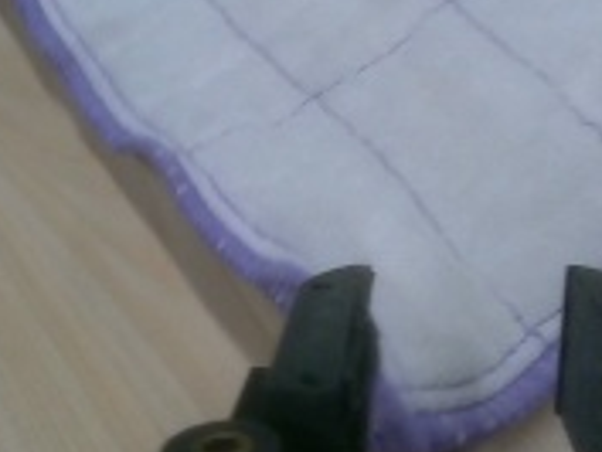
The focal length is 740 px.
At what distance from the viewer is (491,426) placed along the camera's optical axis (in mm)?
137

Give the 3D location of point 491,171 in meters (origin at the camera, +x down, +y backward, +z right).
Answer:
(-0.012, -0.167, 0.044)

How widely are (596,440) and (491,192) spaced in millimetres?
88

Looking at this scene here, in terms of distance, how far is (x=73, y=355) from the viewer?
16.9 cm

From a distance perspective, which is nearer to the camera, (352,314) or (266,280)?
(352,314)

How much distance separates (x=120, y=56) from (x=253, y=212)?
6.9 cm

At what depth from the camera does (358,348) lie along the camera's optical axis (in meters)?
0.08

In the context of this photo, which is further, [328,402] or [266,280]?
[266,280]

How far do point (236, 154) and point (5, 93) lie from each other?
79 millimetres

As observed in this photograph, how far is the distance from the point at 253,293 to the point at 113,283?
34 mm

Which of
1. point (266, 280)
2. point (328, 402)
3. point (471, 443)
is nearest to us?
point (328, 402)

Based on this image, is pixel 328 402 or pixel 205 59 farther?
pixel 205 59

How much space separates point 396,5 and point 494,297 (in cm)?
9.5

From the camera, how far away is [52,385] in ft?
0.54

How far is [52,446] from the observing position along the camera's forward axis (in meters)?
0.16

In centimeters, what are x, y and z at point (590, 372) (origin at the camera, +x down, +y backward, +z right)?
(1.8, -8.7, 3.6)

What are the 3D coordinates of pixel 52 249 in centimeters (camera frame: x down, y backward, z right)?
(0.6, -18.7, -5.9)

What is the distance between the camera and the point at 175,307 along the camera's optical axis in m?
0.17

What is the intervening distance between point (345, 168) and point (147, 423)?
0.237 feet

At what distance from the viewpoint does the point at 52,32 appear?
0.22 metres

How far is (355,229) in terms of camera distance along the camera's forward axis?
0.17 metres

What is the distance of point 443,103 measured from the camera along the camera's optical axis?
0.18m

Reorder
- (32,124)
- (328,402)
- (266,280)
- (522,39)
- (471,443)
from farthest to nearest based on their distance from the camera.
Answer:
(32,124), (522,39), (266,280), (471,443), (328,402)
